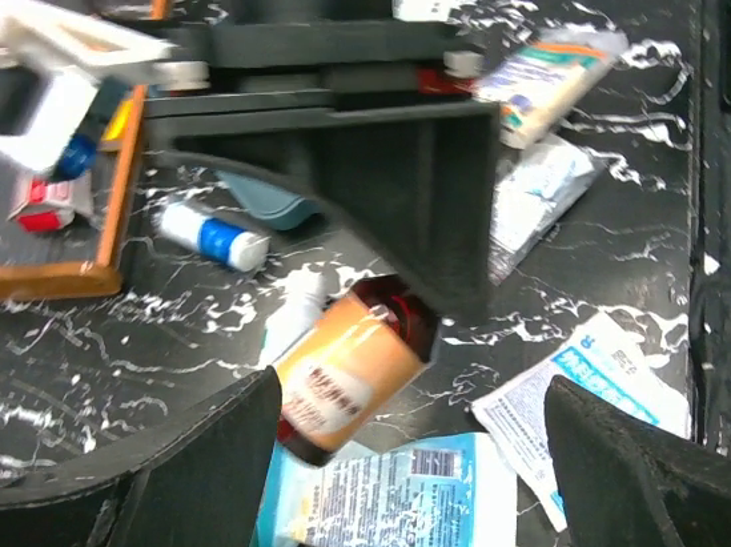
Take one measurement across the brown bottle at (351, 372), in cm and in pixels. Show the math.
True size ~ 3.8 cm
Opposite edges: (311, 330), (382, 404)
Size in pixels = sqrt((382 - 311)**2 + (404 - 330)**2) = 103 px
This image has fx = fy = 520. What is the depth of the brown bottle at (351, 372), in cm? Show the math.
Distance = focal length * true size / size in pixels = 520 * 3.8 / 103 = 19.2 cm
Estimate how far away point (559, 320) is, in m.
0.358
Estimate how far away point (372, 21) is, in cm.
14.3
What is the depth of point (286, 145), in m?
0.150
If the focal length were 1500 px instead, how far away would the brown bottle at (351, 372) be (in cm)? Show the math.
Distance = focal length * true size / size in pixels = 1500 * 3.8 / 103 = 55.3 cm
